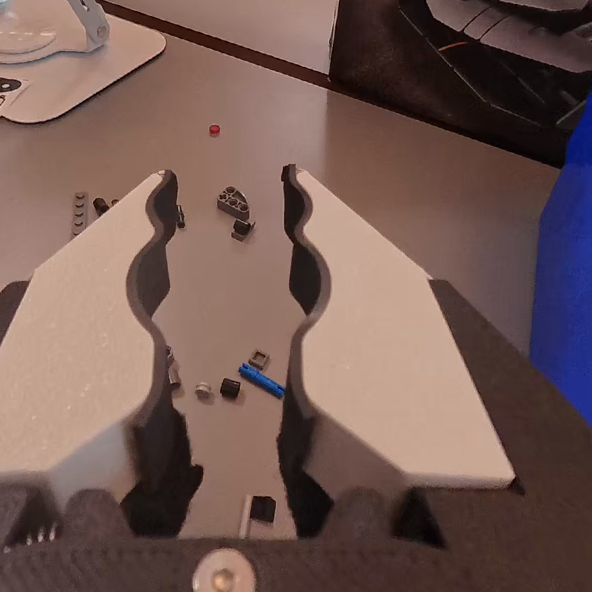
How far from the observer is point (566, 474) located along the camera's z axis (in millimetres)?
72

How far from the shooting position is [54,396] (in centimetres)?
7.1

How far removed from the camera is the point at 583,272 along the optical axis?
0.20 m

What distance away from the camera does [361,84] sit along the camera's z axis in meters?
0.40
